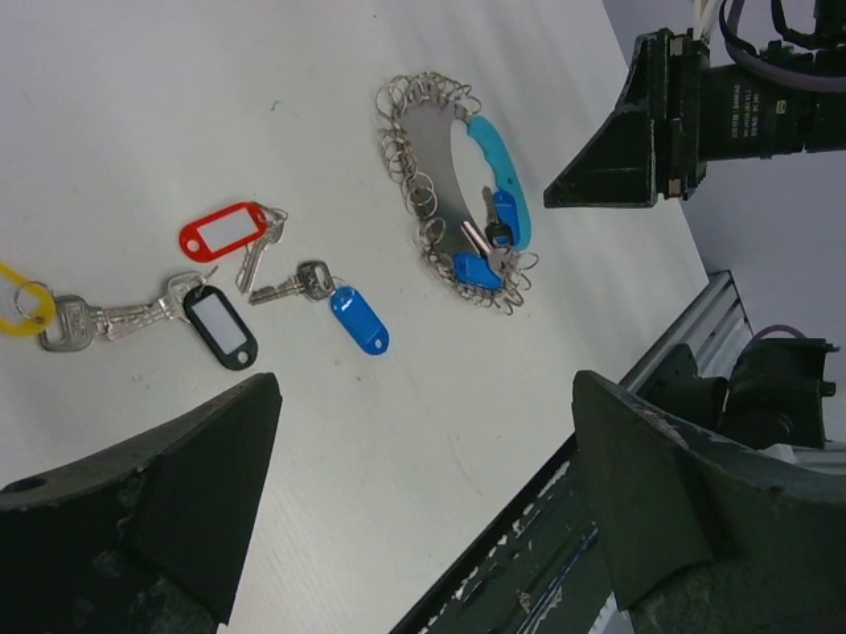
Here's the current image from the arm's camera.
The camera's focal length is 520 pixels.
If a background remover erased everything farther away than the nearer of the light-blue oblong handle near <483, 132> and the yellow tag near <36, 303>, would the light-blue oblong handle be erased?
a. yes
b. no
a.
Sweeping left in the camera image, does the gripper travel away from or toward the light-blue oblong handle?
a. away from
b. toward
a.
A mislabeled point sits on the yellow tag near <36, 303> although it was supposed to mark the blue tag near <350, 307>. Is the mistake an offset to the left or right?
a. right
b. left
b.
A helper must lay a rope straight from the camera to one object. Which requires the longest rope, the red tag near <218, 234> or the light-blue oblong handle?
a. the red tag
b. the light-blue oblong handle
b.
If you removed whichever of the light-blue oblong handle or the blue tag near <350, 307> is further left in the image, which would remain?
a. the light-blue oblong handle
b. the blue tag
a.
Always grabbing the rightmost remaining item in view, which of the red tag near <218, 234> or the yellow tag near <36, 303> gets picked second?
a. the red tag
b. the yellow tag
b.
